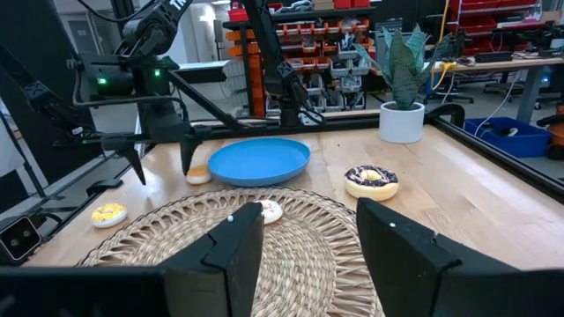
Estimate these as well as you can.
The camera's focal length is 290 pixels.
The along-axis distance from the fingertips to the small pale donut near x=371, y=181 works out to 29.5 cm.
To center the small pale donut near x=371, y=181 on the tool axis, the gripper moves 11.7 cm right and 12.0 cm down.
